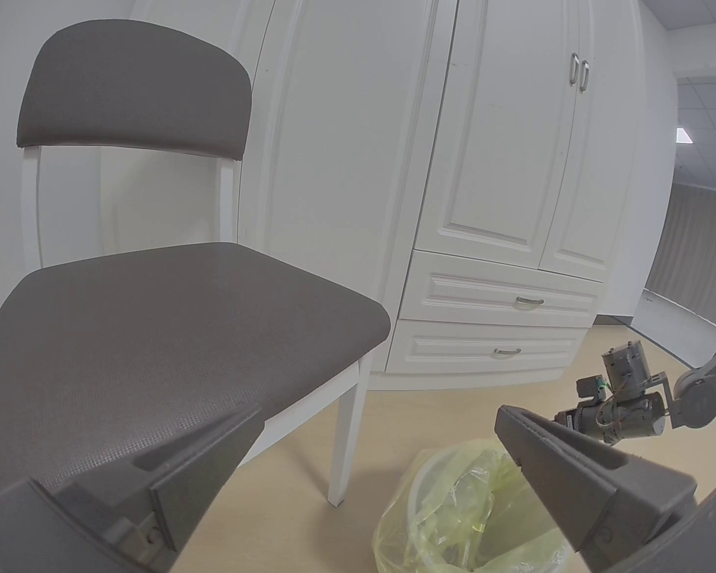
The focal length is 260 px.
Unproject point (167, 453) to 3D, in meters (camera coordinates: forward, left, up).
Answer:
(0.053, 0.052, -0.045)

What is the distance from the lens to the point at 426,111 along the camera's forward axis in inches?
18.41

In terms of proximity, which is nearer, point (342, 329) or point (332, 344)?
point (332, 344)

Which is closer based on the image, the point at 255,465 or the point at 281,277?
the point at 281,277

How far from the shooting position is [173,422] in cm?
10.3

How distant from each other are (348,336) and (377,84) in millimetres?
513

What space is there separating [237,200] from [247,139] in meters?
0.129

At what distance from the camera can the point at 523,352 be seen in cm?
74.5

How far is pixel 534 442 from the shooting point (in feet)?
0.193

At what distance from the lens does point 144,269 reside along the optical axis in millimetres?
259

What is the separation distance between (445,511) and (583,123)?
0.944m

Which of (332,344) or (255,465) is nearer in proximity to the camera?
(332,344)

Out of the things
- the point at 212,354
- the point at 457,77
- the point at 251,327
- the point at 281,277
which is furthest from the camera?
the point at 457,77

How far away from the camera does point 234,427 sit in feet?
0.246

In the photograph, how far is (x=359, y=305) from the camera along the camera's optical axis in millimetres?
270

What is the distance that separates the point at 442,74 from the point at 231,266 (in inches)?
22.39

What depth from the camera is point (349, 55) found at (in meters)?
0.412

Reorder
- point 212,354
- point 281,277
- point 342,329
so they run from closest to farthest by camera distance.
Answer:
point 212,354 < point 342,329 < point 281,277

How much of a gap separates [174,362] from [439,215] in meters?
0.558

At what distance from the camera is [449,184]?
0.531 meters

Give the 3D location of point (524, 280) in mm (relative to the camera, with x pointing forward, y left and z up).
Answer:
(636, -470, 17)

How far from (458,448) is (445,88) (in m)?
0.681

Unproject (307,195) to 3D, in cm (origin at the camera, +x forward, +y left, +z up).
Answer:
(51.8, 10.7, 19.1)
